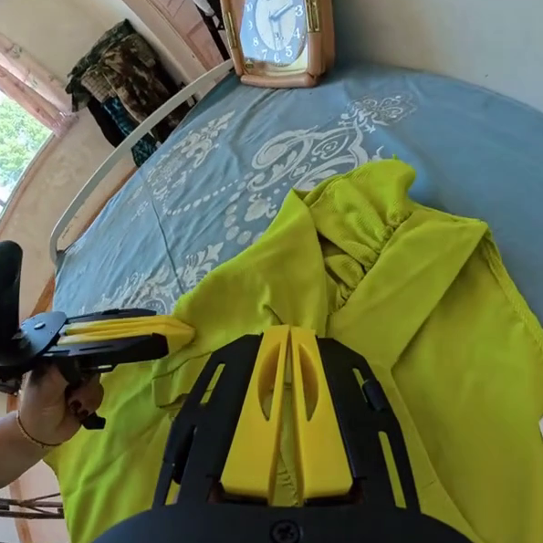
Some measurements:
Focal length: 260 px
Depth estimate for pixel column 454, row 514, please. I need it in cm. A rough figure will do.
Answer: 8
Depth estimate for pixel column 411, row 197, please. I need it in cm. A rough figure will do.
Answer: 23
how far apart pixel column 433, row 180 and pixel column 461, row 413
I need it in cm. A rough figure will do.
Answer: 22
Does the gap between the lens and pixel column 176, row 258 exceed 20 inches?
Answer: no
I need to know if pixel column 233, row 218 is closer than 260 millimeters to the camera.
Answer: no
